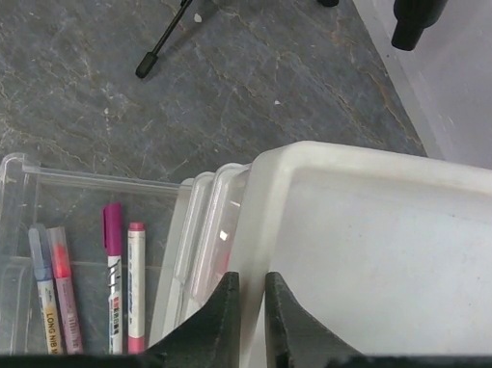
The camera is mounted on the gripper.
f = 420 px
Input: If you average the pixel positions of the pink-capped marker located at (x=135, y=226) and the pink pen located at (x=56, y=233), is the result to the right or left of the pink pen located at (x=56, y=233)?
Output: right
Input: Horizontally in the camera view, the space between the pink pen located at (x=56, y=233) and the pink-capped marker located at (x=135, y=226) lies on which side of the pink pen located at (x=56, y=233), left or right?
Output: right
